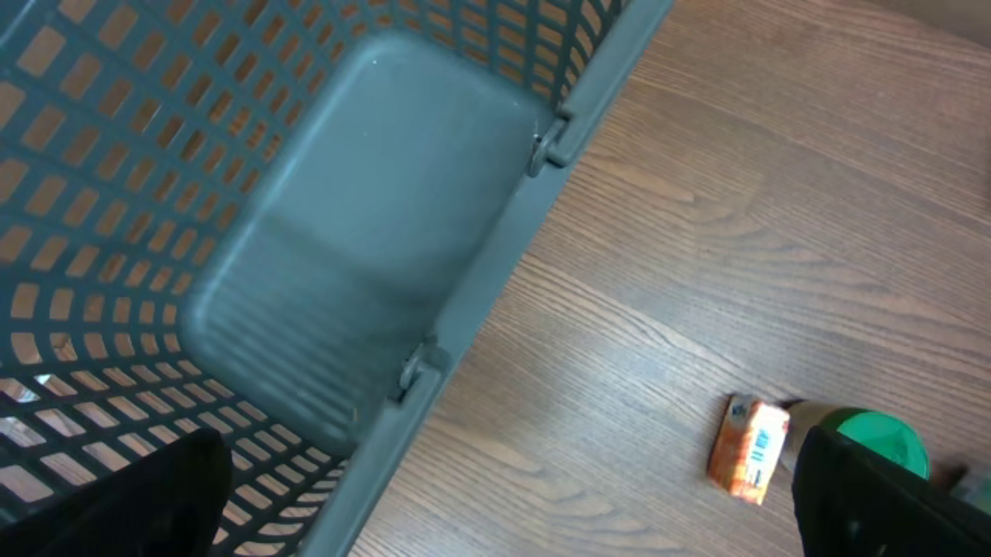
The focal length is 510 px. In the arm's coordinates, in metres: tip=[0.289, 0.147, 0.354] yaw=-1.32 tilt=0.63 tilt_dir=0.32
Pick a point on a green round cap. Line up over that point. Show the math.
Green round cap: pixel (872, 427)
Going straight down, the gripper lands at: (515, 387)
Error right in the picture: about 0.251 m
Error up in the picture: about -0.023 m
Picture right, in the arm's axes = (cos(yaw), sin(yaw)) = (cos(-1.32), sin(-1.32)) = (0.248, -0.969)
Picture up, in the arm's axes = (-sin(yaw), cos(yaw)) = (0.969, 0.248)
Move = error right * picture right + error up * picture up = 0.251 * (0.248, -0.969) + (-0.023) * (0.969, 0.248) = (0.040, -0.249) m
Target = tip + move = (0.289, 0.147) + (0.040, -0.249) = (0.329, -0.102) m
Distance to move = sqrt(0.040^2 + (-0.249)^2) = 0.252 m
Lined up to begin with (within 0.02 m)? 0.252 >= 0.02, so no
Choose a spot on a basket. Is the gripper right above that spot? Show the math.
Basket: pixel (287, 163)
Going straight down, the gripper lands at: (515, 387)
Error right in the picture: about -0.212 m
Error up in the picture: about 0.202 m
Picture right, in the arm's axes = (cos(yaw), sin(yaw)) = (cos(-1.32), sin(-1.32)) = (0.248, -0.969)
Picture up, in the arm's axes = (-sin(yaw), cos(yaw)) = (0.969, 0.248)
Move = error right * picture right + error up * picture up = -0.212 * (0.248, -0.969) + 0.202 * (0.969, 0.248) = (0.143, 0.256) m
Target = tip + move = (0.289, 0.147) + (0.143, 0.256) = (0.432, 0.403) m
Distance to move = sqrt(0.143^2 + 0.256^2) = 0.293 m
Lined up (within 0.02 m)? 0.293 >= 0.02, so no
